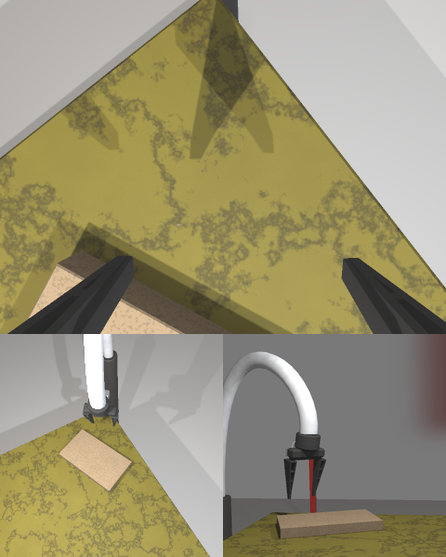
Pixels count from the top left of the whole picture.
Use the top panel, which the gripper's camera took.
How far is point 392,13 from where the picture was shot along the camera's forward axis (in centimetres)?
87.3

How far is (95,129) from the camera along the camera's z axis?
0.18m

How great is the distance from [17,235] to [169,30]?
14.5 cm

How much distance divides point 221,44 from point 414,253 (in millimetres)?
158

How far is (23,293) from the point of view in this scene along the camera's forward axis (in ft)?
0.59

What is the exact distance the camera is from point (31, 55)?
94.8 cm

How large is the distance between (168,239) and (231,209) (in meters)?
0.04

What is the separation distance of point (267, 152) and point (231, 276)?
7.2cm

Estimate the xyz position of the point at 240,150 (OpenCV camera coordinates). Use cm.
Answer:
(1.0, -1.0, 17.0)

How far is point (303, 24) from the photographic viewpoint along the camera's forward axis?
89.1cm

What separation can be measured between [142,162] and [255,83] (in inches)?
3.02

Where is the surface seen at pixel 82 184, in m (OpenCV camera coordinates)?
(-0.079, 0.010, 0.177)

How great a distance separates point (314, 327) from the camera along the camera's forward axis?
0.552ft

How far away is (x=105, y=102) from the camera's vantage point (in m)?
0.17

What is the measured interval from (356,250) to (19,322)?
19.5cm

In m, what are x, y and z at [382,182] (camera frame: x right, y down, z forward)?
(0.470, 0.045, 0.879)

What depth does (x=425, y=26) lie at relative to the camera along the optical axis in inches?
34.13

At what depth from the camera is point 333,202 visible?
167 mm

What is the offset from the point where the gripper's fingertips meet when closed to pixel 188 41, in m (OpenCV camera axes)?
(-0.025, -0.107, 0.061)
